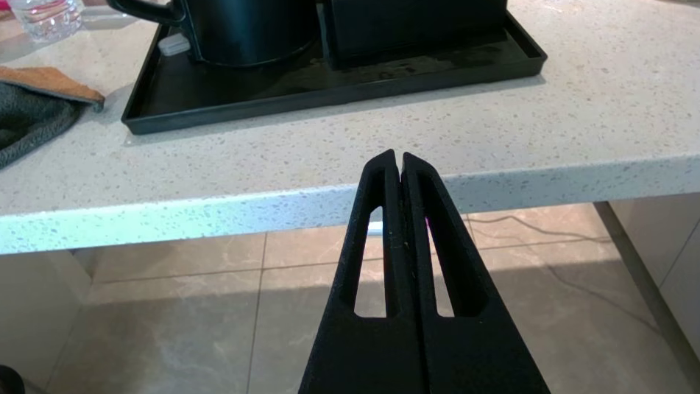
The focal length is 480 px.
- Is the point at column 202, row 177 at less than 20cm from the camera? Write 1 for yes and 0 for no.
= 0
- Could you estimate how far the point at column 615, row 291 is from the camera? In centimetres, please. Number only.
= 119.7
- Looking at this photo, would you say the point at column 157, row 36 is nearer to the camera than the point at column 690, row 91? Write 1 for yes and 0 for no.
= 0
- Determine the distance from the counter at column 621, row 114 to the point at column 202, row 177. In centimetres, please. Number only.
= 32.3
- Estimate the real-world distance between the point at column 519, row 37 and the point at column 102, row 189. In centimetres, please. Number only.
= 37.9
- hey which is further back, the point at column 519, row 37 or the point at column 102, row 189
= point at column 519, row 37
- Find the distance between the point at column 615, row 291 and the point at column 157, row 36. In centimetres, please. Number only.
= 120.0
